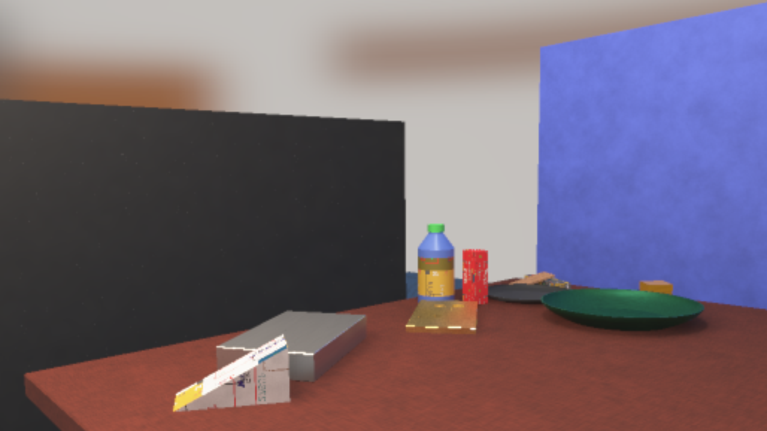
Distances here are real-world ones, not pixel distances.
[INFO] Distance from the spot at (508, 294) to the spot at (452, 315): 244mm
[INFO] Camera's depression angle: 3 degrees
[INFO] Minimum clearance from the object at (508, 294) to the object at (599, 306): 13mm
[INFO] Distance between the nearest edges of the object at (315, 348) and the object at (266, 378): 17mm
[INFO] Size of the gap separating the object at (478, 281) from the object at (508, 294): 10mm
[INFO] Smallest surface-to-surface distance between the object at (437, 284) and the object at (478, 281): 14mm
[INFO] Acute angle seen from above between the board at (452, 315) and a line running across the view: 81 degrees
